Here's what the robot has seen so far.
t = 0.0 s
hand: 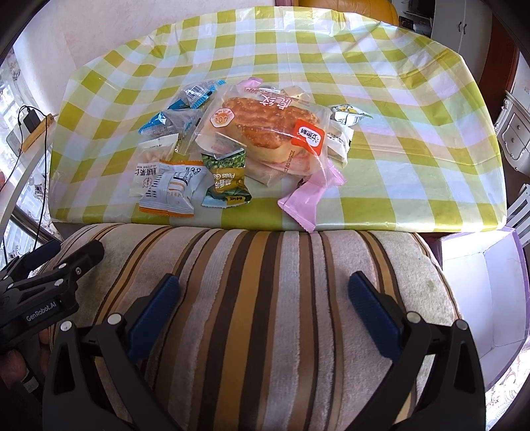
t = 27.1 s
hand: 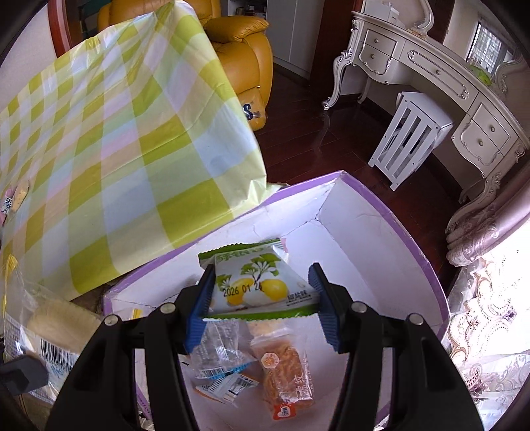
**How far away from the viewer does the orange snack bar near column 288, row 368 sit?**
approx. 17.9 cm

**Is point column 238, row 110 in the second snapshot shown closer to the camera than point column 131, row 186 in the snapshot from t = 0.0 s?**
yep

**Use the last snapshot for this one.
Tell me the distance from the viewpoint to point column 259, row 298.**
approx. 9.1 cm

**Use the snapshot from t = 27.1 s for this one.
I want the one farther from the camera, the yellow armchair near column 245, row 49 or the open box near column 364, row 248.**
the yellow armchair

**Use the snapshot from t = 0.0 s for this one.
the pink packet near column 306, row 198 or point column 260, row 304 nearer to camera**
point column 260, row 304

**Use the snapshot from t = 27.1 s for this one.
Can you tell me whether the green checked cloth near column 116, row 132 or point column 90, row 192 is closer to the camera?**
point column 90, row 192

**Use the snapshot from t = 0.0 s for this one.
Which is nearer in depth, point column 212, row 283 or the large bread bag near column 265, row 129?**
point column 212, row 283

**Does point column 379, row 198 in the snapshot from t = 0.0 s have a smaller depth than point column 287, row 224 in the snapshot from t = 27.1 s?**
yep

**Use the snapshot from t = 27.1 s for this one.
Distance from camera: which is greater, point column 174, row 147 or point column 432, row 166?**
point column 432, row 166

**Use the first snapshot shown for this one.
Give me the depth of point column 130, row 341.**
approx. 5.3 cm

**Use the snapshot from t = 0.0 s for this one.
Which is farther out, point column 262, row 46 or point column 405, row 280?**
point column 262, row 46

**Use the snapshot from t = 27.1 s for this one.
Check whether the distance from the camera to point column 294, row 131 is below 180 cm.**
yep

